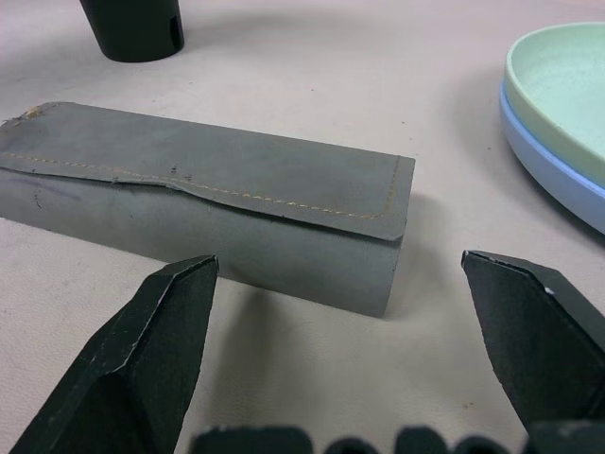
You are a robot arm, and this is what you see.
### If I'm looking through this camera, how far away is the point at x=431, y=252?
About 131 mm from the camera.

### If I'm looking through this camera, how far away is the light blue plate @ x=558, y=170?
About 133 mm from the camera.

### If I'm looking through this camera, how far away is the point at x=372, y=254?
About 102 mm from the camera.

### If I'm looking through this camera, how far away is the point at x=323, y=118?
About 193 mm from the camera.

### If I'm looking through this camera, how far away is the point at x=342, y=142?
About 179 mm from the camera.

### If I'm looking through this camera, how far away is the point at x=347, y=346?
About 106 mm from the camera.

